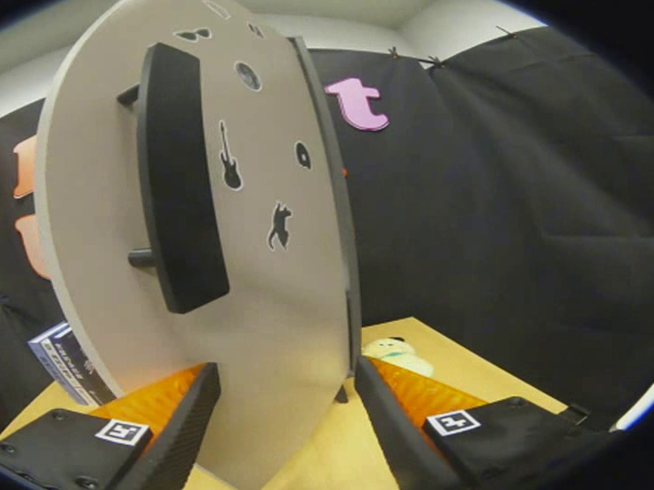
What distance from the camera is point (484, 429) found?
64 millimetres

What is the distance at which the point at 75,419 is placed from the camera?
0.053m

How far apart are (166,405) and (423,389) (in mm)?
103

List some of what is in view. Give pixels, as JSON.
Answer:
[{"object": "cabinet door", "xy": [118, 225]}, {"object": "small plush toy", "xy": [395, 353]}, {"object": "box", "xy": [58, 364]}]

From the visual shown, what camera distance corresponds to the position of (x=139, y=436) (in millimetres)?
56

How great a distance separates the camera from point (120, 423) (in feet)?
0.197

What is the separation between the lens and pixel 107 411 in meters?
0.070

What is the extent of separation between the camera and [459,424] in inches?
2.78

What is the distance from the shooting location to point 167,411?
82 millimetres

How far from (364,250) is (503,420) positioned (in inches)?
37.56

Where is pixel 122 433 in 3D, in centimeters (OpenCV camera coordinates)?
(-5.7, 6.3, 5.5)

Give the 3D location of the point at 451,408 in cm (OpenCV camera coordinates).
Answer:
(4.8, 6.5, 8.7)

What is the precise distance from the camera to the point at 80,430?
48mm

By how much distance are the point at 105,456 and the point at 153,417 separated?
0.034m
